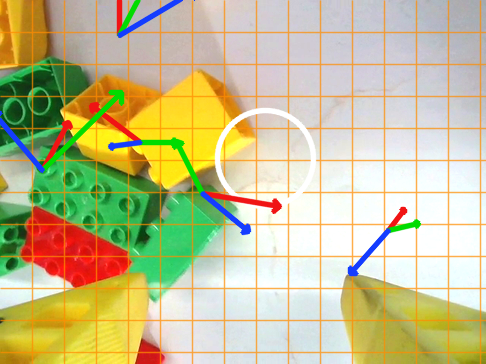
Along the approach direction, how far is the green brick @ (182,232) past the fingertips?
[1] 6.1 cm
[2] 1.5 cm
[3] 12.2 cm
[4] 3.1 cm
[4]
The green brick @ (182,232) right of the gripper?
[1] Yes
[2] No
[2]
